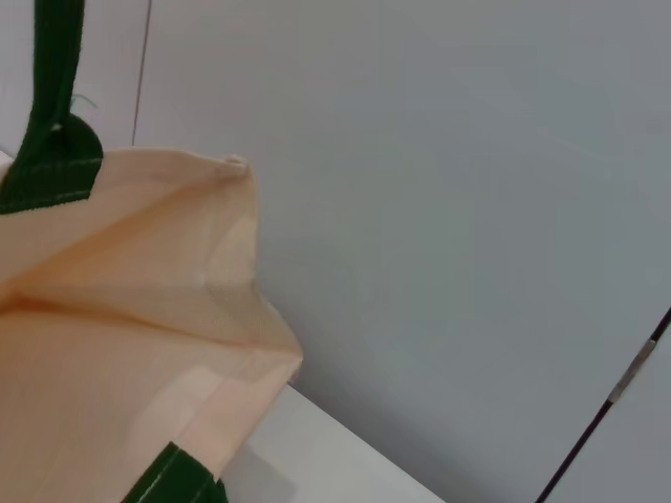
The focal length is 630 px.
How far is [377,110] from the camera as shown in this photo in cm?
38.9

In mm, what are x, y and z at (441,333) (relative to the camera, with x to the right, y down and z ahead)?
(64, 52, 410)

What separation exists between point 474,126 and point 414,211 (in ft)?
0.216

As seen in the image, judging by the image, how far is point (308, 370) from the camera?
491 mm

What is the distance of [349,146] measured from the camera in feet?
1.341

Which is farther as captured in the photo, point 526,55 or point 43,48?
point 526,55

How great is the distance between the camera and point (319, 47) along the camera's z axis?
400 mm

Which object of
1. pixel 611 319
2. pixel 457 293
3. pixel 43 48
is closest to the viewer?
pixel 43 48

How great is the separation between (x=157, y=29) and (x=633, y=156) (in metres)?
0.343

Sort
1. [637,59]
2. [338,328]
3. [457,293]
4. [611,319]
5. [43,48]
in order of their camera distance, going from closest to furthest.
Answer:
[43,48], [637,59], [611,319], [457,293], [338,328]

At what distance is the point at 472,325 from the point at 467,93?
140mm

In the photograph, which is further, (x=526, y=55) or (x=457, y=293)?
(x=457, y=293)

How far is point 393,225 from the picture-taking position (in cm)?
40.7

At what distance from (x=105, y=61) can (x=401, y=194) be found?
282mm

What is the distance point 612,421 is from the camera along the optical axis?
1.188 feet

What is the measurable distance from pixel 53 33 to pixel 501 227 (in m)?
0.257

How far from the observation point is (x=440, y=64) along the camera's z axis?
0.357m

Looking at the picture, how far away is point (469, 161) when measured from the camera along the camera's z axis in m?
0.364

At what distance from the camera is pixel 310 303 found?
0.469 meters

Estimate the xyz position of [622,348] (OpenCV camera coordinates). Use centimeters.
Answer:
(15.1, 5.2, 34.6)

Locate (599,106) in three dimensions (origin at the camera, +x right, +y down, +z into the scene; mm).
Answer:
(127, -72, 316)

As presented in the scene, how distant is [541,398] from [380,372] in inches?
4.51

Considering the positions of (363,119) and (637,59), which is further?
(363,119)
